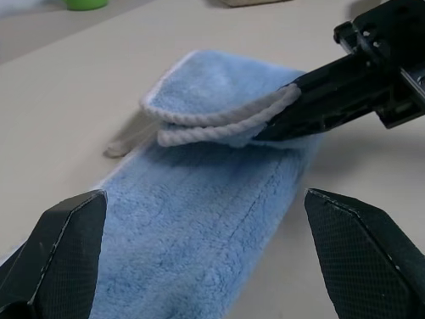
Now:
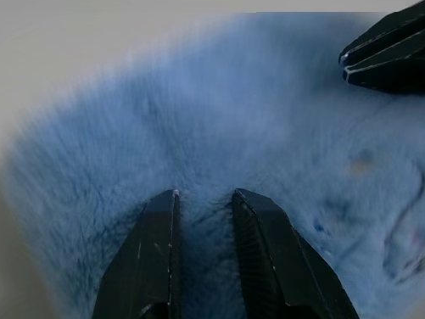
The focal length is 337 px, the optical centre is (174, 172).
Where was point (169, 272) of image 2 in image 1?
on the gripper
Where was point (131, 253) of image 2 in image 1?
on the gripper
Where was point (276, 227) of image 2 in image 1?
on the gripper
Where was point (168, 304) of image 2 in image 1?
on the gripper
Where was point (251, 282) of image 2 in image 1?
on the gripper
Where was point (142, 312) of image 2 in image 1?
on the gripper
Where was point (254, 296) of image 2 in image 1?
on the gripper
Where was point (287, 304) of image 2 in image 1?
on the gripper
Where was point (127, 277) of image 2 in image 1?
on the gripper
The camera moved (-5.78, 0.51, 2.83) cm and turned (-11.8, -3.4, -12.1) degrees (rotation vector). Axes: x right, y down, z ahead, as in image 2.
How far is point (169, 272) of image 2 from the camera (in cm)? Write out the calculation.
Same point in image 1: it moves with the camera, so can't triangulate
Depth by eye ≈ 6.5 cm
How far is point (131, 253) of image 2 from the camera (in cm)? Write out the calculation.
Same point in image 1: it moves with the camera, so can't triangulate
Depth by eye ≈ 7.1 cm
